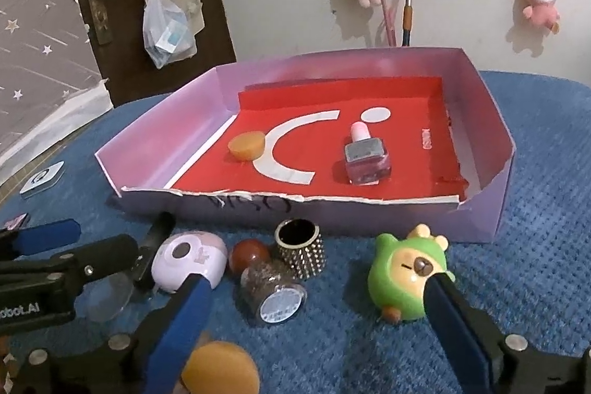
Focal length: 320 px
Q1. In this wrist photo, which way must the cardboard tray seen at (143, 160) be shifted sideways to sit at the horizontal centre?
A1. right

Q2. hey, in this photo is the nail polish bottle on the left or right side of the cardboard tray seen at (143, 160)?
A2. right

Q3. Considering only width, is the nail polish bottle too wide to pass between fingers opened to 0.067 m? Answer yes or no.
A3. no

